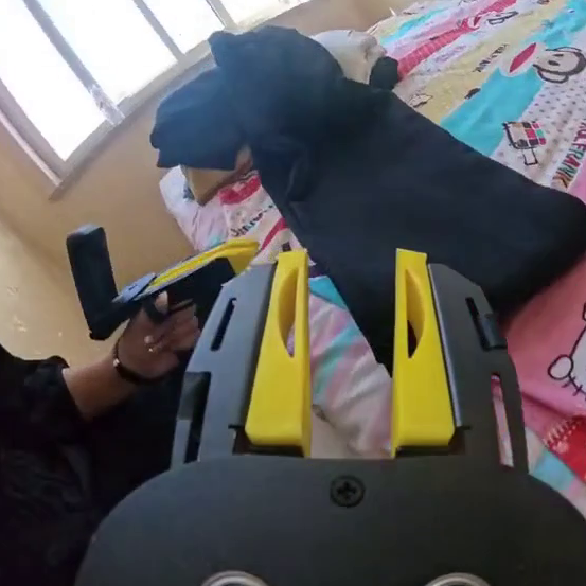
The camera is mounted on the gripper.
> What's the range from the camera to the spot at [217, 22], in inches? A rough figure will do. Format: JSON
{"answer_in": 51}
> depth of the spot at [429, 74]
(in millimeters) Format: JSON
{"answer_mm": 515}
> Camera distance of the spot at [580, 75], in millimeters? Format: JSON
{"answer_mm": 269}
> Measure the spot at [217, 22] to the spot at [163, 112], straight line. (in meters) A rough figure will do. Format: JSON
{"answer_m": 1.37}
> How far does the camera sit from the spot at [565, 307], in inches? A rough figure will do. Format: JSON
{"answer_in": 7}
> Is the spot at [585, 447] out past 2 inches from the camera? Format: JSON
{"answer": true}
